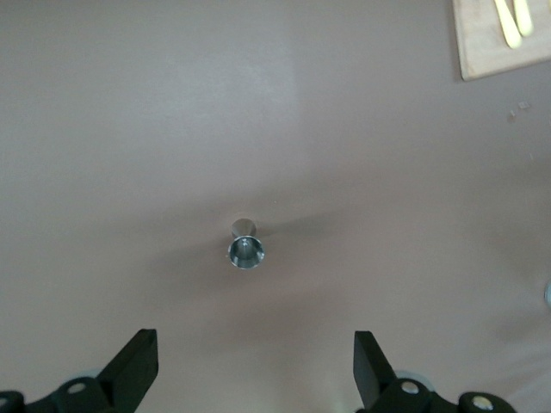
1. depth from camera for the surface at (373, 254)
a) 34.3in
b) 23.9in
b
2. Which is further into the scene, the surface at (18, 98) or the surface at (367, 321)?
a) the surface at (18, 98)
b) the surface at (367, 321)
b
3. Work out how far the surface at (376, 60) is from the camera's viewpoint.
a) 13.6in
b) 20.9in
b
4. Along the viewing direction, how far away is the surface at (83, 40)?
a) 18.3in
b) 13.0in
a
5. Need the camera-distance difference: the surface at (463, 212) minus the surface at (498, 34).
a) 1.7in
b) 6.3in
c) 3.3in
c
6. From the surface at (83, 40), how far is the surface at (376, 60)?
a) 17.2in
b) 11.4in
a
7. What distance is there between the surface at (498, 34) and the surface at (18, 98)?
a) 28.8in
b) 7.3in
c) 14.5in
a
